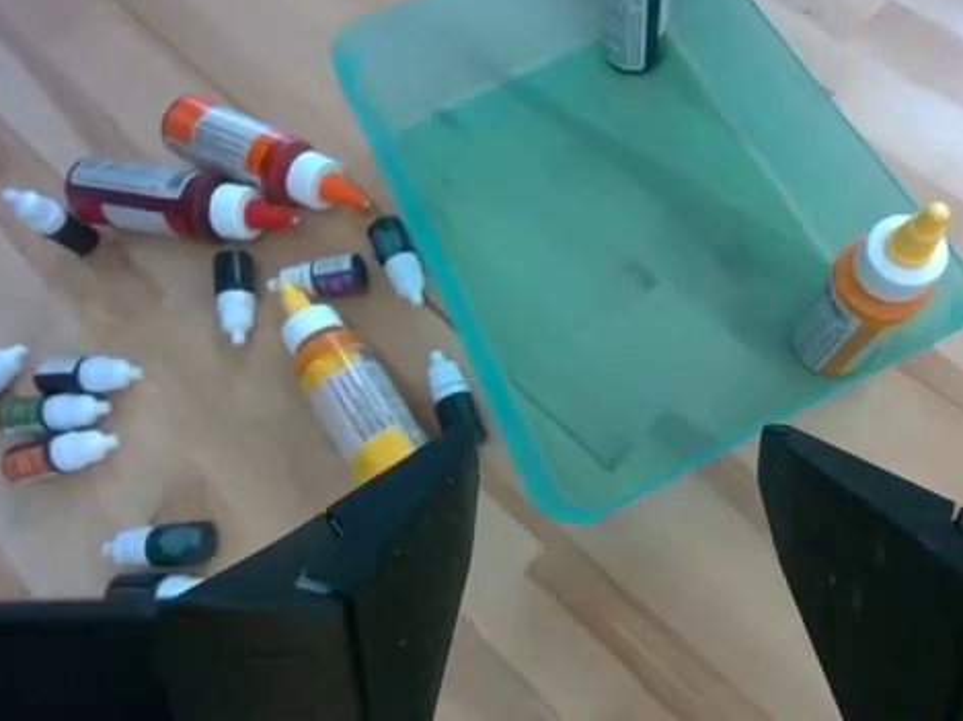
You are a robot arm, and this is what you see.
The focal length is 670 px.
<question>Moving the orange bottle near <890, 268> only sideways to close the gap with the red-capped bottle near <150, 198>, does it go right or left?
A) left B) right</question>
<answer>A</answer>
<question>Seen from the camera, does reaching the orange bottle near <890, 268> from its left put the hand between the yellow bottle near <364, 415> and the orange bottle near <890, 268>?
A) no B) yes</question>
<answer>B</answer>
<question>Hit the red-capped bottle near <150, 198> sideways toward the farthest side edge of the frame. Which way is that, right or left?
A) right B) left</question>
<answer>A</answer>
